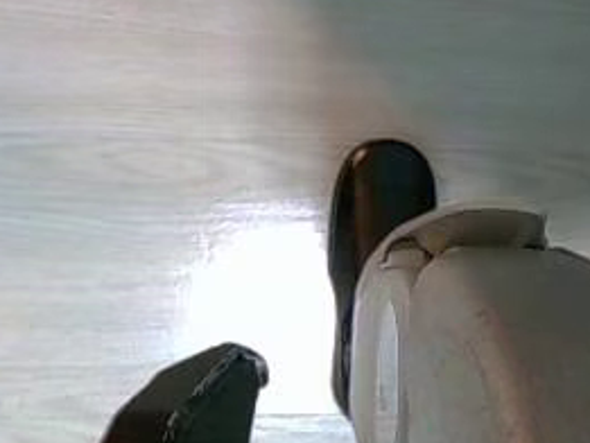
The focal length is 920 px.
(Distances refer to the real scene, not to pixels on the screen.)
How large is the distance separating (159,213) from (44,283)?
0.277ft

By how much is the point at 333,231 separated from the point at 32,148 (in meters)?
0.188

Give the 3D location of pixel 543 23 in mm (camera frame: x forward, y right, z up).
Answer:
(573, 157, 126)

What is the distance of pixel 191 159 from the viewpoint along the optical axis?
0.598 meters

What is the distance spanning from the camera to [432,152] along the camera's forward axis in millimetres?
586

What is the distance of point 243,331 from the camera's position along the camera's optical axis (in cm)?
61.3

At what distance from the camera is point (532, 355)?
0.539 feet

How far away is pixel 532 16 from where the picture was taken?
57.3 cm

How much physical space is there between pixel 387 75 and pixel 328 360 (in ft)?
0.622

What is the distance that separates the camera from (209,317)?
1.995 ft

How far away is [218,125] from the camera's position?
593 millimetres

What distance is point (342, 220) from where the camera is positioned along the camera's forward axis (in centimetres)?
59.5

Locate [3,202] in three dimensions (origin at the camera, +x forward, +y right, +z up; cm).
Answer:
(60.6, -17.4, 1.1)

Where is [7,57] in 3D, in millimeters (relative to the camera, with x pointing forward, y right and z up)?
(593, -166, 96)

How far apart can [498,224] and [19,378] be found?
0.409m

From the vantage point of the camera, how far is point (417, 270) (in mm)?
302

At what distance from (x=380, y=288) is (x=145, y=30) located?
1.027ft
